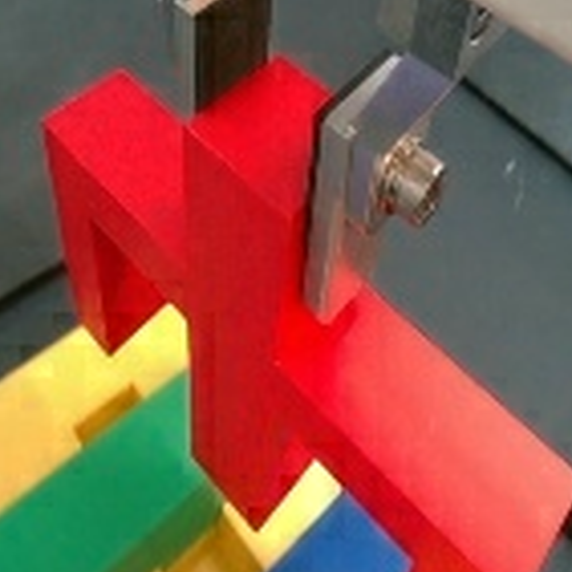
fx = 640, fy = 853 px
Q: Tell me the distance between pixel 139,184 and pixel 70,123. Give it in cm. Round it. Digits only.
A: 3
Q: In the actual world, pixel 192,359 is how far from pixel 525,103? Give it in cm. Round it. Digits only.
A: 47
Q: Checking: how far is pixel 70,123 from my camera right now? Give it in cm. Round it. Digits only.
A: 18
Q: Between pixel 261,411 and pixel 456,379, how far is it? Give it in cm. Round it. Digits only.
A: 5
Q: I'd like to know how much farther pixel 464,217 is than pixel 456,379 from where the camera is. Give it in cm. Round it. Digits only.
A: 34
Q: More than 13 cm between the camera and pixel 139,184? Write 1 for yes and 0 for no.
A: 1
